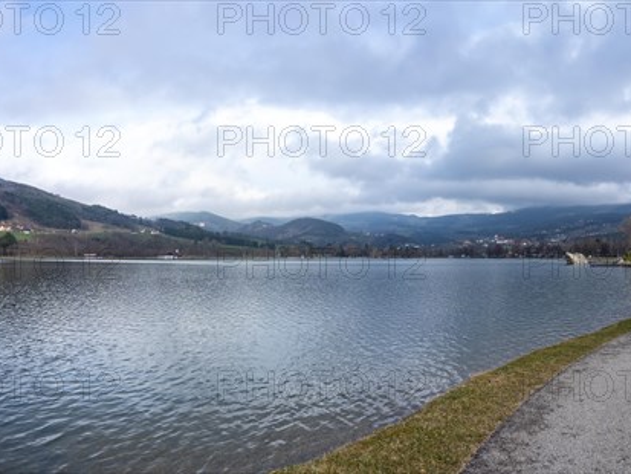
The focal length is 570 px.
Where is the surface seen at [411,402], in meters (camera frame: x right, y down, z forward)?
(2.77, 4.76, 16.21)

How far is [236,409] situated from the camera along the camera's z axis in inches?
645

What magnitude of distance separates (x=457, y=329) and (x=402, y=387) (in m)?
13.8

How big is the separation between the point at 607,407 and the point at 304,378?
35.8 feet

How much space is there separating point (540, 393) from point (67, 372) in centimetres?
1701

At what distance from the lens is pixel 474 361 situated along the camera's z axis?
2179 cm

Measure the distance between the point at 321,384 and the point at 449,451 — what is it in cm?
975

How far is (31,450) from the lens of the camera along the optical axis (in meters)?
13.7

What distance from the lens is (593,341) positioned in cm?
2133

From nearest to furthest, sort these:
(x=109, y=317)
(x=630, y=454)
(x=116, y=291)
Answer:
(x=630, y=454)
(x=109, y=317)
(x=116, y=291)

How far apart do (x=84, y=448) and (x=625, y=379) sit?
13.2 m

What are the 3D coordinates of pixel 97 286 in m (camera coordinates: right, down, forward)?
(-25.17, 5.78, 68.87)

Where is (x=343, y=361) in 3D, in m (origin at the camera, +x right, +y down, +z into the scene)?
(1.13, 4.99, 22.87)

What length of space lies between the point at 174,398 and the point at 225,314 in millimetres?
22814

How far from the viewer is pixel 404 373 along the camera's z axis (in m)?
20.2

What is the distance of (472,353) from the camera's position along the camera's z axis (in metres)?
23.4

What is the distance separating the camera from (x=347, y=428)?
1418cm

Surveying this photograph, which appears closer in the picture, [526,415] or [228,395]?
[526,415]

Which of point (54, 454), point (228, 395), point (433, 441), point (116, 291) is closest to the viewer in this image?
point (433, 441)

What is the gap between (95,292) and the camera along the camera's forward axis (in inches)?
2349

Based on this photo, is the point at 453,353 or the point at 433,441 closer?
the point at 433,441

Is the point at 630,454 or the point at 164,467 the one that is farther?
the point at 164,467

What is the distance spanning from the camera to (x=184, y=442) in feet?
45.2
